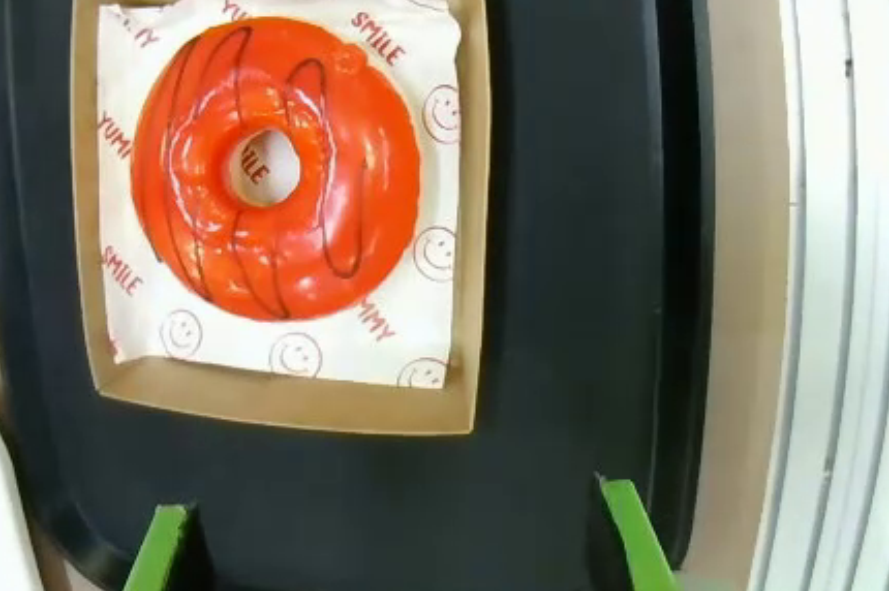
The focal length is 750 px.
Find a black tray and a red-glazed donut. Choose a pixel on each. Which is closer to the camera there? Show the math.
Black tray: at (422, 544), depth: about 26.7 cm
Red-glazed donut: at (298, 259), depth: about 22.4 cm
Compare the depths: 22.4 < 26.7
Answer: red-glazed donut
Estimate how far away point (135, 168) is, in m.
0.236
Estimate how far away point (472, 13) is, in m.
0.213
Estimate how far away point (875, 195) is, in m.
0.254
